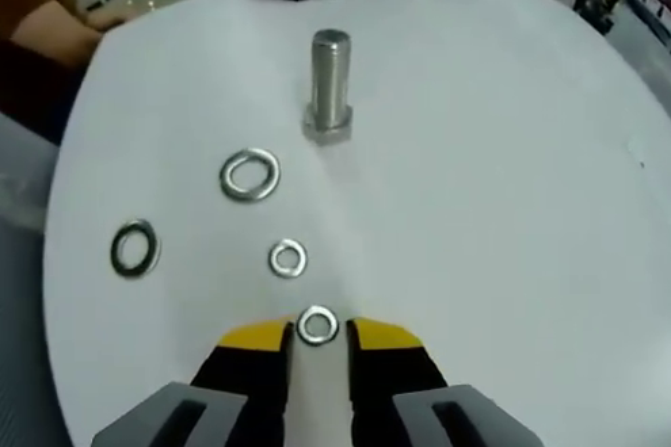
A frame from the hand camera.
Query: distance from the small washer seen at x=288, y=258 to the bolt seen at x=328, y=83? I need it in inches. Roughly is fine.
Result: Close to 4 in.
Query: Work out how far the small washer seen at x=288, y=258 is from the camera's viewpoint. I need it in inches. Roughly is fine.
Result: 5 in, roughly.
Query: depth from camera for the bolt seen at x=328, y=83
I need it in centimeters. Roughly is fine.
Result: About 14 cm from the camera.
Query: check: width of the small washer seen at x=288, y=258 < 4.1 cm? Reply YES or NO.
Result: YES
